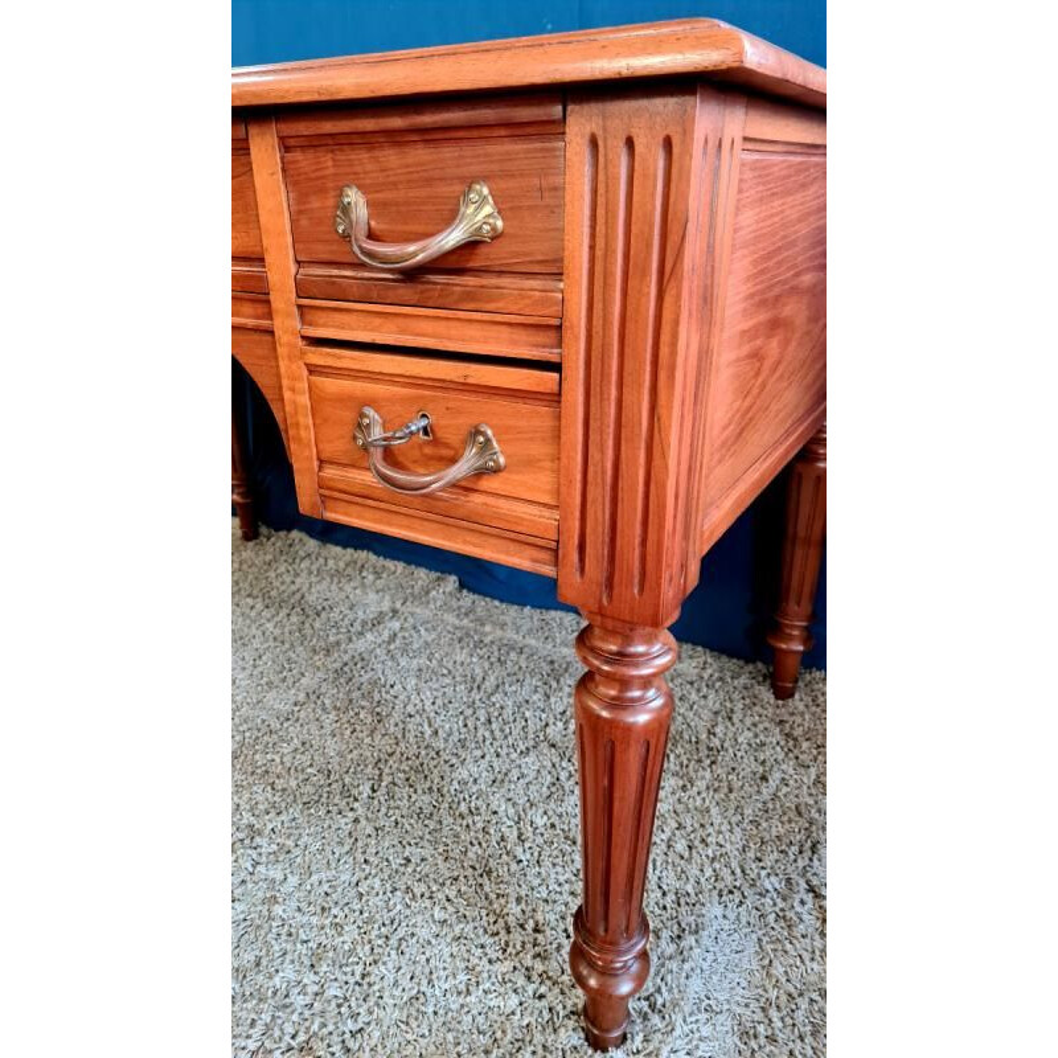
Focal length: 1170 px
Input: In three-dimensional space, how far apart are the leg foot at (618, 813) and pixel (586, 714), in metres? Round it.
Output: 0.09
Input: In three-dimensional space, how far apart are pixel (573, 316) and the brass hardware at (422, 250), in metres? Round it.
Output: 0.13
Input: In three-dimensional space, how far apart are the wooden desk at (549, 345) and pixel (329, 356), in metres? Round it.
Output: 0.22
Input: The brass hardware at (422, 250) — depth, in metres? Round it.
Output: 0.87
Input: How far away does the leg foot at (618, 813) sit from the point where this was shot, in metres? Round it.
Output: 0.98
